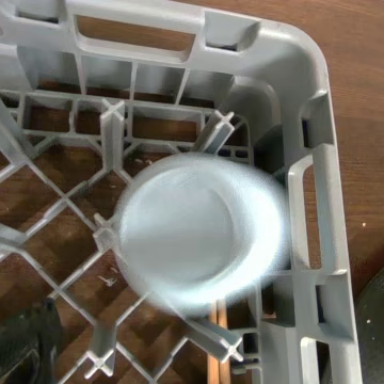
[request] Is the surface at [247, 331] in front of the dishwasher rack at [316, 97], as seen from the camera?
[reply] no
[request] Find the depth of the light blue cup at [200, 234]. In inches, please.
[reply] 6.0 inches
[request] Give me the depth of the surface at [283, 161]. In inches, please.
[reply] 8.4 inches
[request] Distance of the surface at [110, 252] from the lens (inches)?
[reply] 9.1 inches
[request] Check whether the surface at [137, 79] lies at a greater depth than the surface at [225, 225].
[reply] yes
[request] Between the dishwasher rack at [316, 97] and the surface at [247, 331], what's the distance (inches)?
[reply] 6.0 inches
[request] Next: depth of the surface at [374, 97] minus depth of the surface at [117, 277]. In inches, please.
[reply] 3.5 inches
